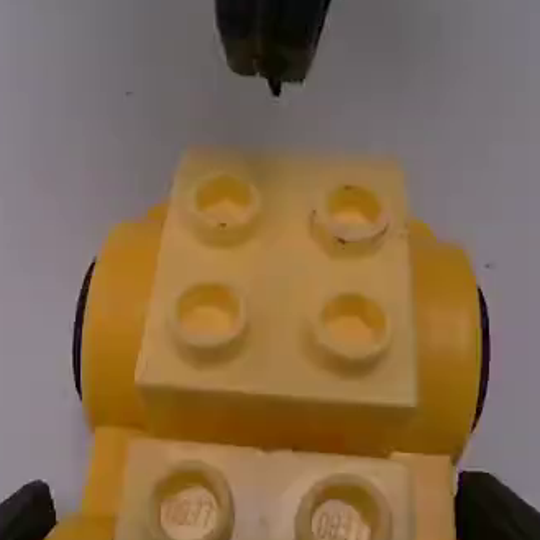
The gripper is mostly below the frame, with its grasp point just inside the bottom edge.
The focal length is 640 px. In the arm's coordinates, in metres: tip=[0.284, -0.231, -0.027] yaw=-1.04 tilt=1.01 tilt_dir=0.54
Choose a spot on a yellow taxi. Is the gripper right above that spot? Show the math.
Yellow taxi: pixel (281, 343)
Going straight down, the gripper lands at: (257, 514)
Error right in the image: about 0.003 m
Error up in the image: about 0.013 m
Image right, in the arm's axes = (cos(yaw), sin(yaw)) = (cos(-1.04), sin(-1.04)) = (0.506, -0.862)
Image up, in the arm's axes = (-sin(yaw), cos(yaw)) = (0.862, 0.506)
Move = error right * image right + error up * image up = 0.003 * (0.506, -0.862) + 0.013 * (0.862, 0.506) = (0.013, 0.004) m
Target = tip + move = (0.284, -0.231) + (0.013, 0.004) = (0.297, -0.227) m
Distance to move = sqrt(0.013^2 + 0.004^2) = 0.014 m
Lined up (within 0.02 m)? 0.014 < 0.02, so yes
